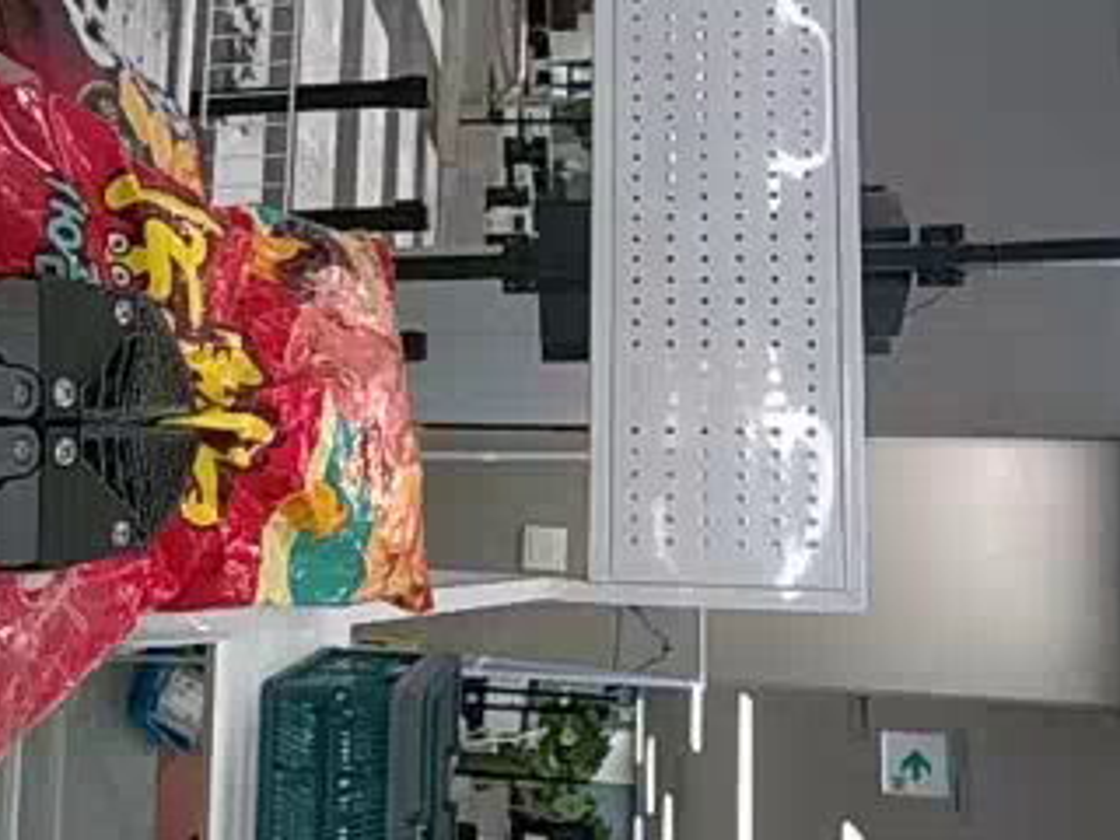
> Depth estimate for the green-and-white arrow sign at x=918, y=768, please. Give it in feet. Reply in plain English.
It's about 9.2 feet away.
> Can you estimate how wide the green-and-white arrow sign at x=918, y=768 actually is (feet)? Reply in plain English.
Best guess: 0.8 feet.
